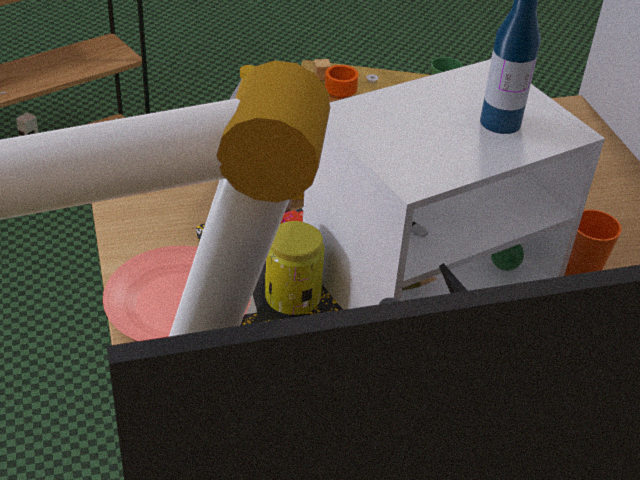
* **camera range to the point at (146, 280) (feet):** 5
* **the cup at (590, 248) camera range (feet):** 5
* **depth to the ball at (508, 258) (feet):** 5
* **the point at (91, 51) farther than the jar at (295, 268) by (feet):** 5
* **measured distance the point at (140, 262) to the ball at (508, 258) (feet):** 2
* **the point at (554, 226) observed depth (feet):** 5
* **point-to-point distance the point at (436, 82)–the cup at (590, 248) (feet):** 1
